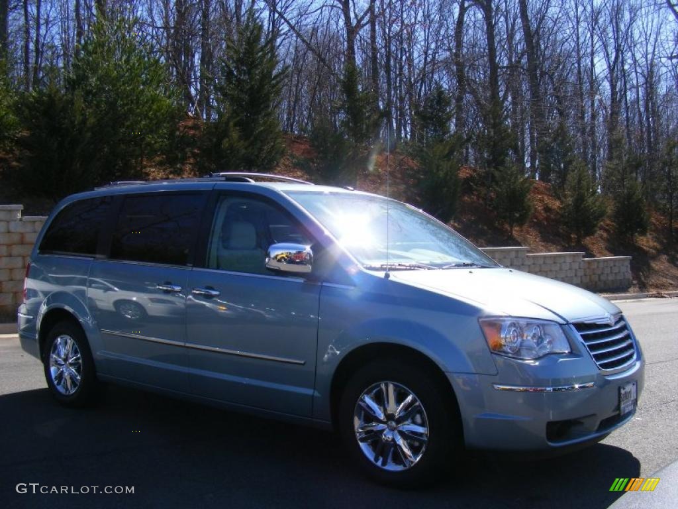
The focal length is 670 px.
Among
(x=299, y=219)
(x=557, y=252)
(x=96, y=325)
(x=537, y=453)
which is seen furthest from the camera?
(x=557, y=252)

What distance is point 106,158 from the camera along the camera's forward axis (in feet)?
51.2

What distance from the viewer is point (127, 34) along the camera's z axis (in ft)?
55.5

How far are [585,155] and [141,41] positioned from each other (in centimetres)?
2672

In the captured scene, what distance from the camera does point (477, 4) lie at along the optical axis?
95.1 feet

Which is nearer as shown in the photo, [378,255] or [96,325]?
[378,255]

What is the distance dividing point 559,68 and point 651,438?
1465 inches

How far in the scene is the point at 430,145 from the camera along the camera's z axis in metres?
21.9

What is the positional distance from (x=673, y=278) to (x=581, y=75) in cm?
2029

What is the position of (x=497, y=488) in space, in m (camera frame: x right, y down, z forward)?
(0.98, 1.44, 4.16)

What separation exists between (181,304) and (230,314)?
1.65 feet

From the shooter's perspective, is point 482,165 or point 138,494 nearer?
point 138,494

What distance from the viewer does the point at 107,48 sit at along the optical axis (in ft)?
52.8

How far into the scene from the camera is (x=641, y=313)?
1487 cm

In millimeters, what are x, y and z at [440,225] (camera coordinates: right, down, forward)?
(888, -252, 5891)

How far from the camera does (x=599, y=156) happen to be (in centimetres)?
4197

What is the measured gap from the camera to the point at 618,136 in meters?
28.6

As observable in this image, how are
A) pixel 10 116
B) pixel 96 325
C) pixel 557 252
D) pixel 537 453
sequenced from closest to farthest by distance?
pixel 537 453
pixel 96 325
pixel 10 116
pixel 557 252

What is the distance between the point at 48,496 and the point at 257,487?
1.25 m

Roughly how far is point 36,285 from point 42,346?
58cm

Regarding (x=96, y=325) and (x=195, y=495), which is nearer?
(x=195, y=495)

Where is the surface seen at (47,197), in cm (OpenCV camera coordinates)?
(-648, -127, 1497)

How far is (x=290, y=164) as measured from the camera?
21203 millimetres
